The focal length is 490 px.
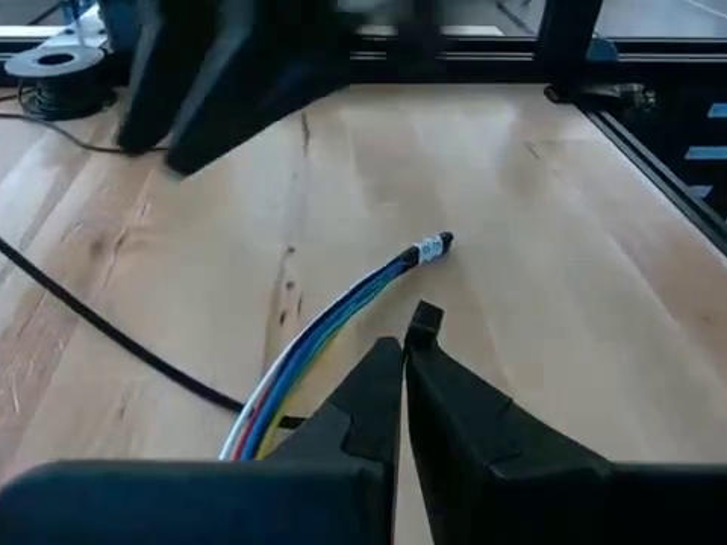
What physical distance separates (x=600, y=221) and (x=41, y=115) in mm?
387

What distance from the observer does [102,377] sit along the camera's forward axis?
185 mm

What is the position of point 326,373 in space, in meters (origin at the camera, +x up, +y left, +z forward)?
(-0.039, 0.015, 0.190)

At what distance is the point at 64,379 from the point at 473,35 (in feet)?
1.417

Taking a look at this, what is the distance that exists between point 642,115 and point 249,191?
0.366 metres

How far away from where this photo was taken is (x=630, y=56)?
1.403ft

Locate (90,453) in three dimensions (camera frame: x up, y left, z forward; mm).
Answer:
(-61, 92, 162)

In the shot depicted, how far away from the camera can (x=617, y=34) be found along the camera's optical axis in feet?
1.466

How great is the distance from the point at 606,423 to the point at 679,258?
0.120 meters

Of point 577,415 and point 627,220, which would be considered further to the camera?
point 627,220

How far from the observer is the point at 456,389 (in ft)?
0.258

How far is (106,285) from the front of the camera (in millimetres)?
224

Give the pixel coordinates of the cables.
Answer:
(321,324)

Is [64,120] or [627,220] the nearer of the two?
[627,220]

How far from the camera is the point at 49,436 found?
0.166 m

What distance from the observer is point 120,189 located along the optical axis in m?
0.287

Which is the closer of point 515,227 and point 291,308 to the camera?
point 291,308

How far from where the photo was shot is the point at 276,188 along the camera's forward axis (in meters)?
0.291
